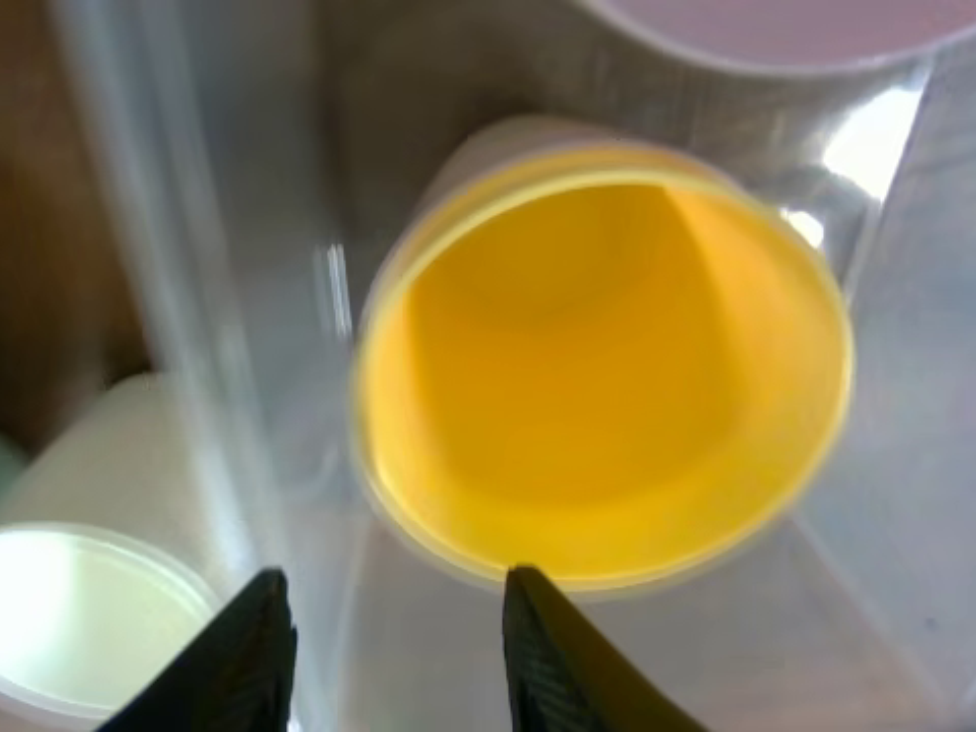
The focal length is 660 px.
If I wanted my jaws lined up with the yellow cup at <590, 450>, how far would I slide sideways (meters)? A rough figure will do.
Probably 0.04 meters right.
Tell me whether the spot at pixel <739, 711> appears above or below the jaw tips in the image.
The spot at pixel <739, 711> appears below the jaw tips in the image.
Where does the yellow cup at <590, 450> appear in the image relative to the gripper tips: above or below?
The yellow cup at <590, 450> appears above the gripper tips in the image.
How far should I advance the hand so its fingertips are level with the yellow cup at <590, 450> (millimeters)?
35 millimeters forward.
